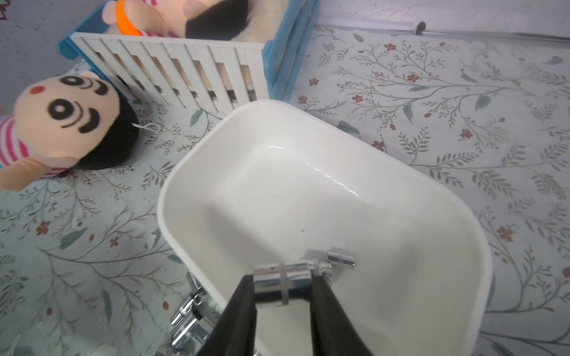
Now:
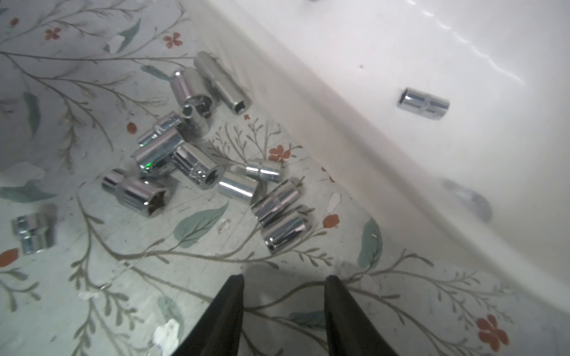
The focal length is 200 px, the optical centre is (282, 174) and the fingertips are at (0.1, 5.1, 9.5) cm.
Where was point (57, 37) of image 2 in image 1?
[116, 244]
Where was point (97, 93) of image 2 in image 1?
[143, 282]
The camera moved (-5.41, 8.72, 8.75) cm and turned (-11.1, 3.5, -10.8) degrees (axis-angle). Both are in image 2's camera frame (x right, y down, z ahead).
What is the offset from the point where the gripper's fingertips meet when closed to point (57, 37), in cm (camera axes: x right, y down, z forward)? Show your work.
Match in image 1: (116, 244)
Lens distortion: small, but non-square pixels can throw off triangulation
Depth ≈ 14.8 cm
Right of the camera ≈ -16.8 cm
Down from the camera ≈ -9.5 cm
Offset = (right, down, depth) - fingertips = (-16.8, -9.5, 14.8) - (0.1, 5.1, 9.5) = (-16.9, -14.6, 5.3) cm
Would closing now pinch that exact spot? no
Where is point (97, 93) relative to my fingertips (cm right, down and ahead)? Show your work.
Match in image 1: (143, 282)
Lens distortion: small, but non-square pixels can throw off triangulation
Depth ≈ 13.4 cm
Right of the camera ≈ -12.4 cm
Down from the camera ≈ -5.1 cm
Offset = (right, down, depth) - fingertips = (-12.4, -5.1, 13.4) - (0.1, 5.1, 9.5) = (-12.5, -10.2, 3.9) cm
Would closing now pinch that exact spot? no
